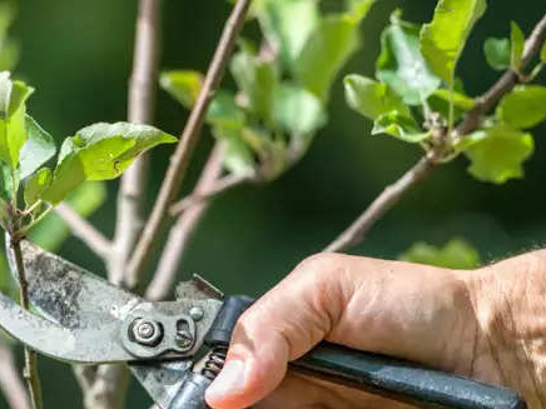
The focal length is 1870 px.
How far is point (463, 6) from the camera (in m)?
0.672
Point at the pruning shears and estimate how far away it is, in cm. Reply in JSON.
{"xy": [199, 357], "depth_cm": 70.9}
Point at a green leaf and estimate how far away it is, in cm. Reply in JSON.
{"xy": [94, 158], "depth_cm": 59.9}
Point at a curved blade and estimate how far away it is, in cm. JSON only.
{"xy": [55, 333], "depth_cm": 66.9}
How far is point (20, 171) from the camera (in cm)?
60.6
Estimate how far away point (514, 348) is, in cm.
75.6
